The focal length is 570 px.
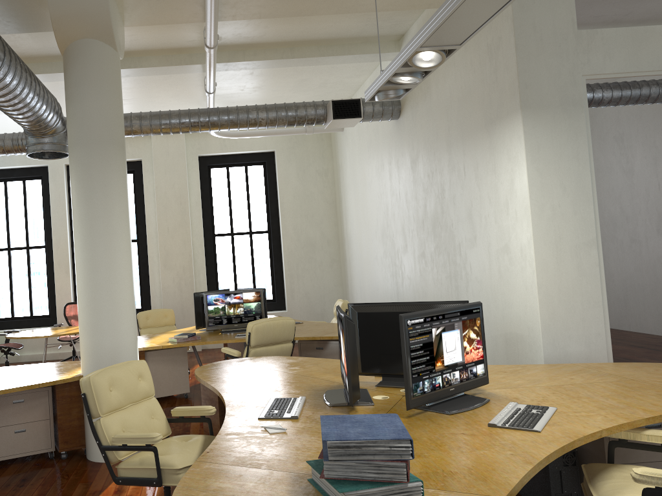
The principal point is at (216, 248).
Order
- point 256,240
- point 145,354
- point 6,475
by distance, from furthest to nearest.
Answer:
point 256,240, point 145,354, point 6,475

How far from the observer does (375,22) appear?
22.7 feet

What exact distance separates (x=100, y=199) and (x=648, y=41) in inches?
192

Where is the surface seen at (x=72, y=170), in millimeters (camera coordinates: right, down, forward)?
(-1292, -697, 5130)

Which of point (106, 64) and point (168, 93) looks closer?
point (106, 64)

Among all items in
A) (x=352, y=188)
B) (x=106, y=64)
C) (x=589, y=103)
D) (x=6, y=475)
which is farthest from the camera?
(x=352, y=188)

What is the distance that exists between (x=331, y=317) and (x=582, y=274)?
700 cm

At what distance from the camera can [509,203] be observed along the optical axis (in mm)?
5113

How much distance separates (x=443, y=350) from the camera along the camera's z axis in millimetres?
3236

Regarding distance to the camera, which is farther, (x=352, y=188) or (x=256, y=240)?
(x=256, y=240)

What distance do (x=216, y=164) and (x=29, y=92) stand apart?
6563 millimetres

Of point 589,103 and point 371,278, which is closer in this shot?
point 589,103

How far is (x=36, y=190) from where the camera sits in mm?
17496

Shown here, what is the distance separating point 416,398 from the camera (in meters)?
3.06

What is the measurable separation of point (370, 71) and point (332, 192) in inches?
134

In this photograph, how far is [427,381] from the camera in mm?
3132

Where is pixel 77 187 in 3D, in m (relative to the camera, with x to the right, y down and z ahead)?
(-1.23, -0.53, 5.07)

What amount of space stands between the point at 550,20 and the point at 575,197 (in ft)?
4.98

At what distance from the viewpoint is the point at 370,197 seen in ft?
30.6

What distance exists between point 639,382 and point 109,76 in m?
4.56

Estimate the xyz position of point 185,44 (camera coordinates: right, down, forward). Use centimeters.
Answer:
(-39, -256, 719)

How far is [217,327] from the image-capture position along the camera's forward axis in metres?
7.64

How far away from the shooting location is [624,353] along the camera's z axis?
818cm
